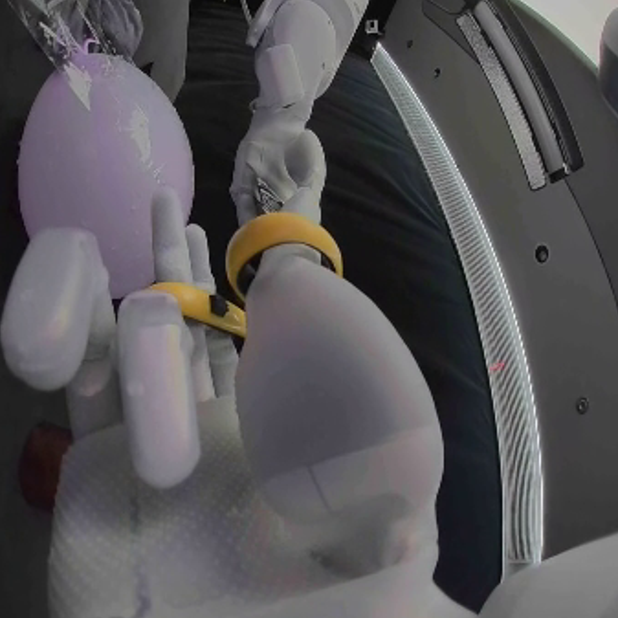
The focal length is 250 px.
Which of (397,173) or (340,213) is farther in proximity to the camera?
(397,173)

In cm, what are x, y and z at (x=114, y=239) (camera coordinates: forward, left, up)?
(12.7, 12.7, 3.5)

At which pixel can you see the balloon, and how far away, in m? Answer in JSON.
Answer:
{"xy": [96, 167], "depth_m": 0.101}

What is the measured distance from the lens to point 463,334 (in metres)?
1.234

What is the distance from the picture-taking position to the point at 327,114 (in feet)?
4.472

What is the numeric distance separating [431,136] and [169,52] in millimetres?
1823

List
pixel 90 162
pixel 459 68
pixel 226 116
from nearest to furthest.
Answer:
pixel 90 162, pixel 226 116, pixel 459 68

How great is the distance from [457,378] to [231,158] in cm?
133.3

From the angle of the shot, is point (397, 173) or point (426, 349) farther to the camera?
point (397, 173)

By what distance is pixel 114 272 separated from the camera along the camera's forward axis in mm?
140

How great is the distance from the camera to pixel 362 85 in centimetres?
178.0

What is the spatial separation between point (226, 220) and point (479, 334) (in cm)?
142.6

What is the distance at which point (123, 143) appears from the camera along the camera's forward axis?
0.361ft

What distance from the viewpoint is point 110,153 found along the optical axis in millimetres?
105

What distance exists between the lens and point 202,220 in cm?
78.7

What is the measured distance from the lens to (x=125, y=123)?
10.8cm

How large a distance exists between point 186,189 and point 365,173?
1.315m

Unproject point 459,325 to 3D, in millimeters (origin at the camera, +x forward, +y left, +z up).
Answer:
(1242, -821, -86)
